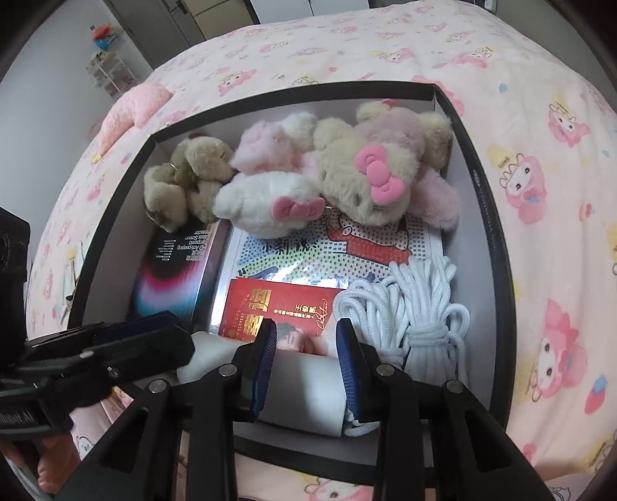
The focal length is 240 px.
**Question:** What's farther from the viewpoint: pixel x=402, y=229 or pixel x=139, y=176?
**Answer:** Pixel x=139, y=176 is further.

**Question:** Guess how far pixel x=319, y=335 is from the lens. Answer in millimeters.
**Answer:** It's about 146 millimetres away.

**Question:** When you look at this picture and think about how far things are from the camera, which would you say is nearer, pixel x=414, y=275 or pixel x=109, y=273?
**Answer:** It looks like pixel x=414, y=275 is nearer.

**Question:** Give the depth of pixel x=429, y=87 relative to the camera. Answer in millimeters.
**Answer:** Pixel x=429, y=87 sits about 128 millimetres away.

